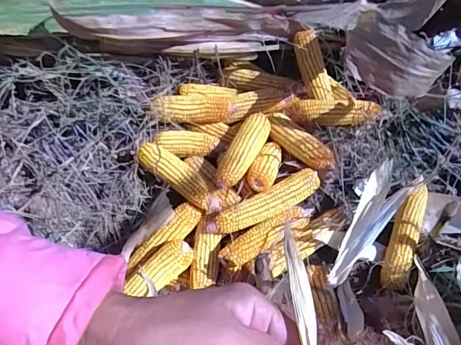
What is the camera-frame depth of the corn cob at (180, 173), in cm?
74.5
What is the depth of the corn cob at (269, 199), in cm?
72.2
